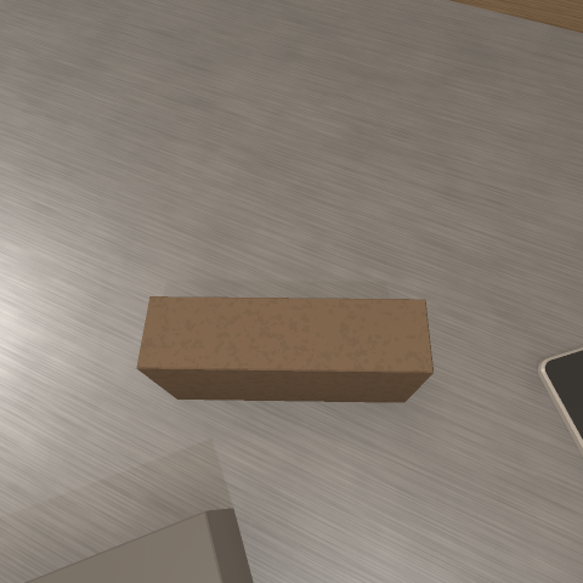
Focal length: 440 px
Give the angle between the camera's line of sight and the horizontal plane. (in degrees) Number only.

64

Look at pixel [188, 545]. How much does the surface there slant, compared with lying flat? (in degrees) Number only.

0

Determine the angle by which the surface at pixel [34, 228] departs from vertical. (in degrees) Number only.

90

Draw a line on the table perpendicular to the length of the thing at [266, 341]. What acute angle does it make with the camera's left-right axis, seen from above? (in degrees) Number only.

83

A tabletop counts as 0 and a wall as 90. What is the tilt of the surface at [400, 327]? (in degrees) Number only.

0

